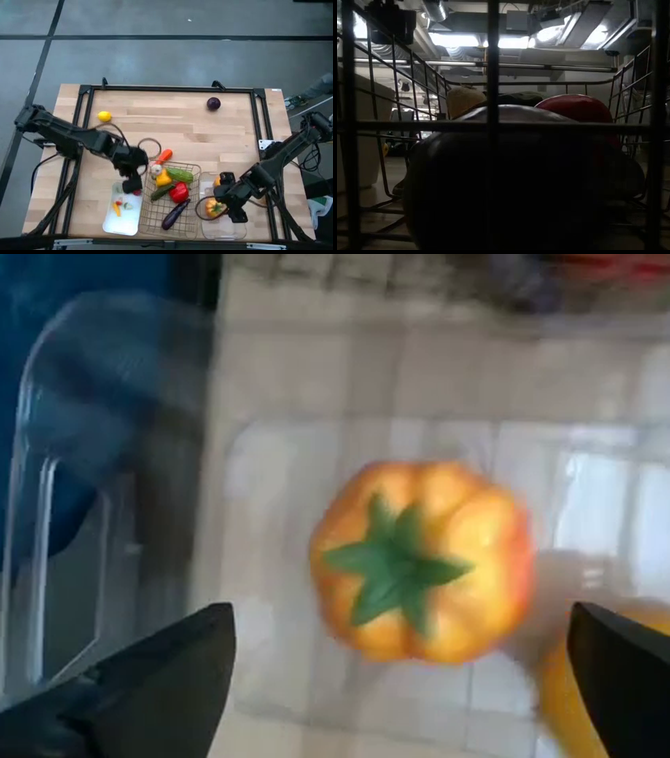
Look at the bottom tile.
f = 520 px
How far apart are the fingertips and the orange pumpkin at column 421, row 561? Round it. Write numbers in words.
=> seven centimetres
